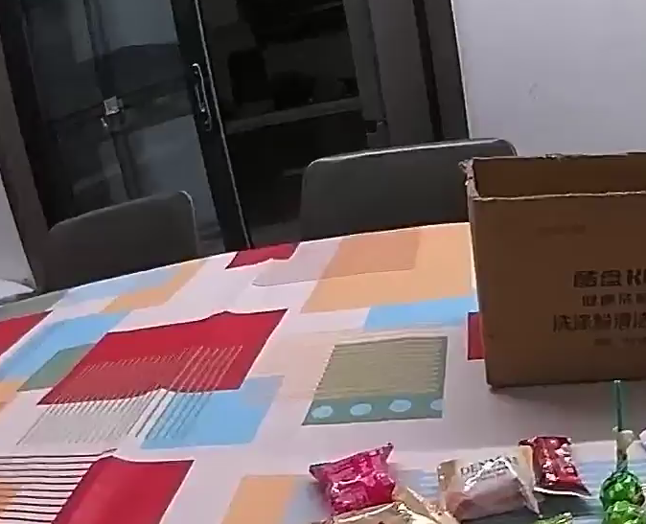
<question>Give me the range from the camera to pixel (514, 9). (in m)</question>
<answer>1.385</answer>
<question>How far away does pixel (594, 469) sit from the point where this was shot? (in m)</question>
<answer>0.317</answer>
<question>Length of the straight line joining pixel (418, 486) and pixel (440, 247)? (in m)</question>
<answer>0.463</answer>
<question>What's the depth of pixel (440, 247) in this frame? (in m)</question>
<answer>0.768</answer>
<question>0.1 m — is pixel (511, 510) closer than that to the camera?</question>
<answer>no</answer>
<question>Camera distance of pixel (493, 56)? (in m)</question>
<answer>1.442</answer>
